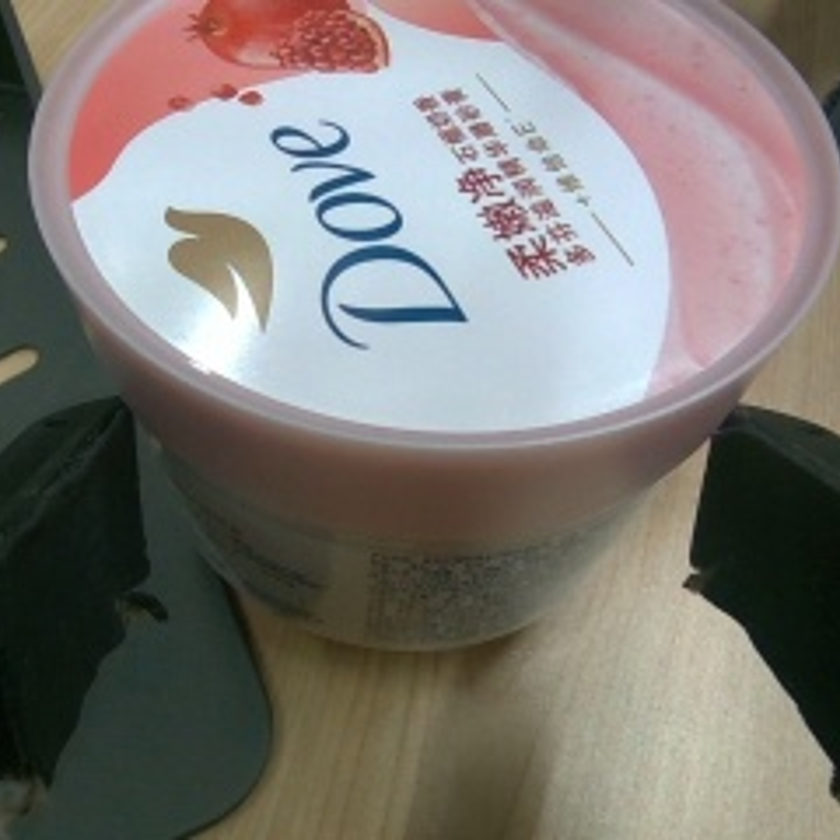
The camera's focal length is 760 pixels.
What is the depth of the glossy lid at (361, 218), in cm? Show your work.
Actual size: about 8.0 cm
Opposite edges: (43, 215), (837, 223)
Size in pixels = sqrt((837 - 43)^2 + (223 - 215)^2) = 794 px
Distance from the camera = focal length * actual size / size in pixels = 760 * 8.0 / 794 = 7.7 cm
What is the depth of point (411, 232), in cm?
7.4
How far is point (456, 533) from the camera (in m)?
0.076
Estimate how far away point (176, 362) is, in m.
0.067
